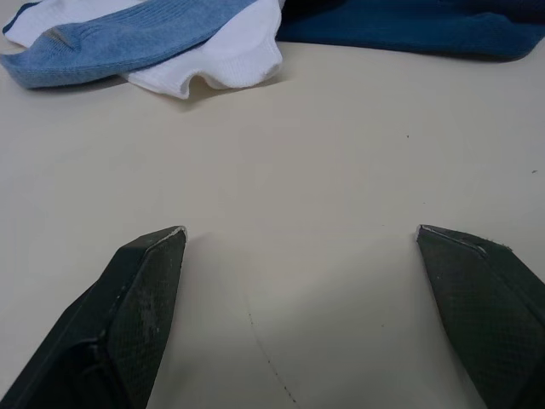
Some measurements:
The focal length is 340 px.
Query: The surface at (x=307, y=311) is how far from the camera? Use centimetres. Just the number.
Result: 9.3
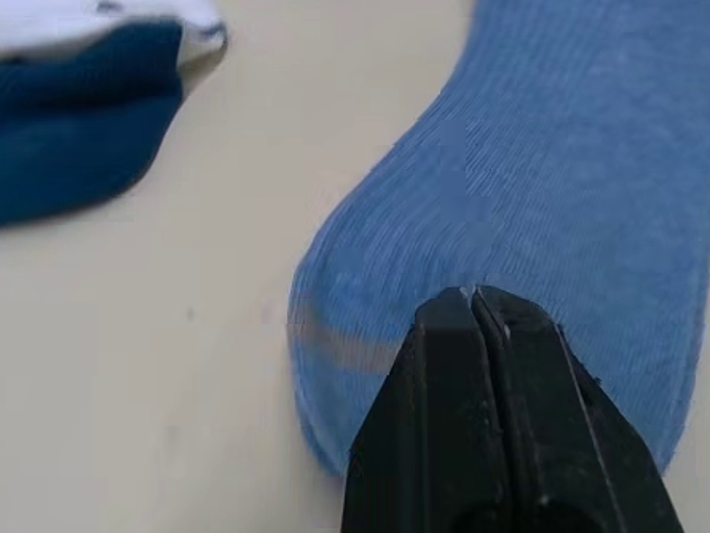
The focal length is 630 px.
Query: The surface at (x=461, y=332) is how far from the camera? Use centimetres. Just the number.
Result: 7.4
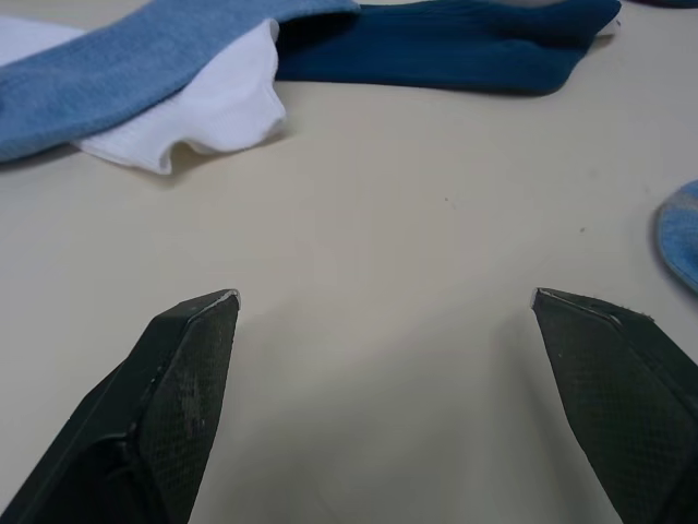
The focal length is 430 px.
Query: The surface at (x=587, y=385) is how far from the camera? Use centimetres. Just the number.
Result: 7.9
